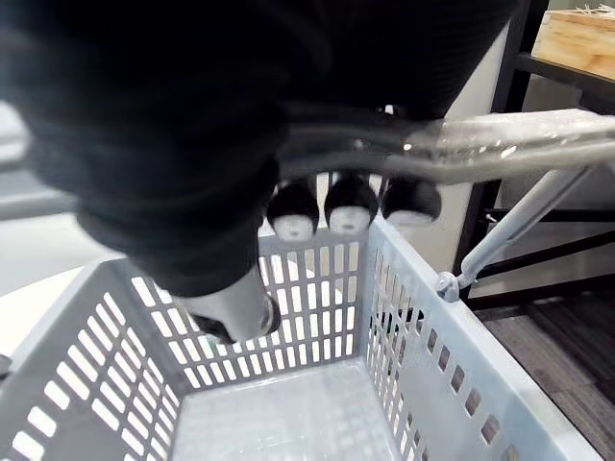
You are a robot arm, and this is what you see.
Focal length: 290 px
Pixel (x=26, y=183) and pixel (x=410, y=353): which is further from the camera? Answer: I'd go with pixel (x=410, y=353).
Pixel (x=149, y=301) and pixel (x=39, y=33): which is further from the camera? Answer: I'd go with pixel (x=149, y=301).
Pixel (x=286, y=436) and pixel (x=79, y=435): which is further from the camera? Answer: I'd go with pixel (x=286, y=436).
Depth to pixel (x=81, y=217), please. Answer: Depth: 2.4 in.
